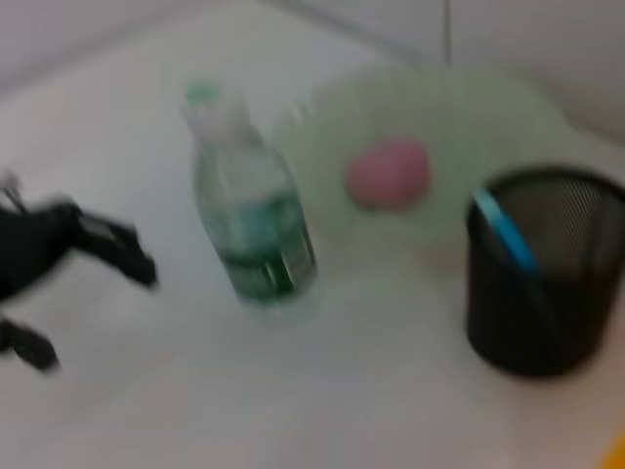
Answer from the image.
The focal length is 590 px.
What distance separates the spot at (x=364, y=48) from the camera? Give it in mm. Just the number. 708
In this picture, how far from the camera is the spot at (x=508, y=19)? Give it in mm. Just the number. 499
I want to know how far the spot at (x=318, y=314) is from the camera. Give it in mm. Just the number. 426
